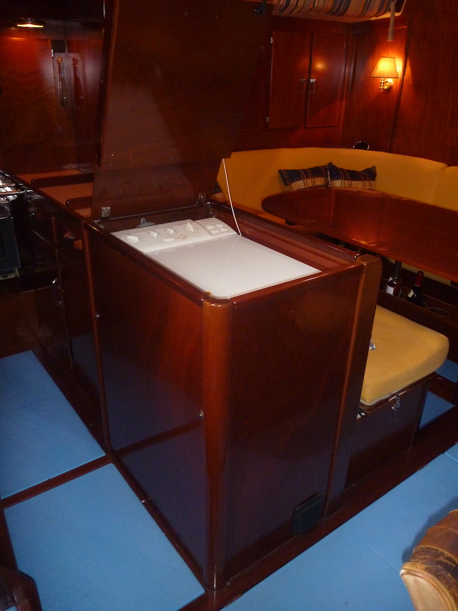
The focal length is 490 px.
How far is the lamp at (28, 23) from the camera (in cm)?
215.0
